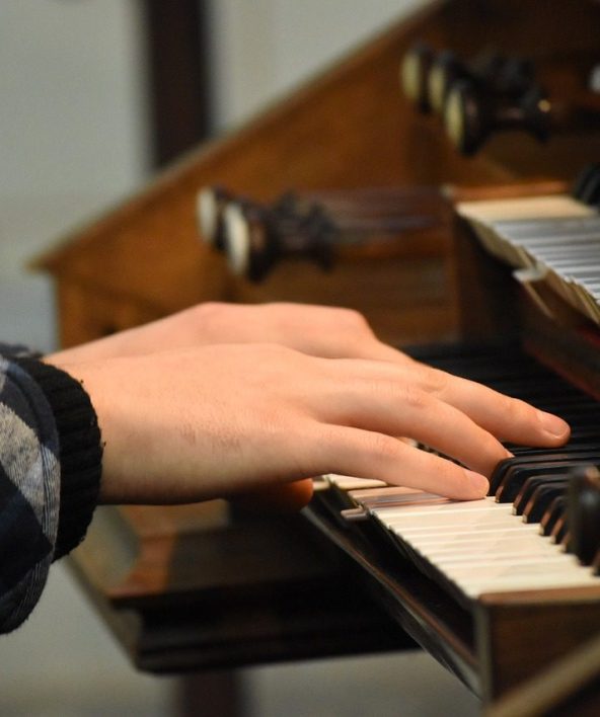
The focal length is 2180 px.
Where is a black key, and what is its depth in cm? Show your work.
Location: (531, 490)
Opposite edges: (513, 506), (561, 476)
Span in the image = √((561 - 513)² + (506 - 476)²) = 57 px
True span ≈ 2.2 cm
Distance = focal length × true span / span in the image = 2180 × 2.2 / 57 = 84.1 cm
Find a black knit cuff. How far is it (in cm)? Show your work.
Location: (71, 450)
Opposite edges: (59, 369), (83, 537)
Span in the image = √((83 - 59)² + (537 - 369)²) = 170 px
True span ≈ 7.0 cm
Distance = focal length × true span / span in the image = 2180 × 7.0 / 170 = 89.8 cm
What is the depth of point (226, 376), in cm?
91.6
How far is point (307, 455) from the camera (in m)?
0.884
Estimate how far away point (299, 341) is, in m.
1.027
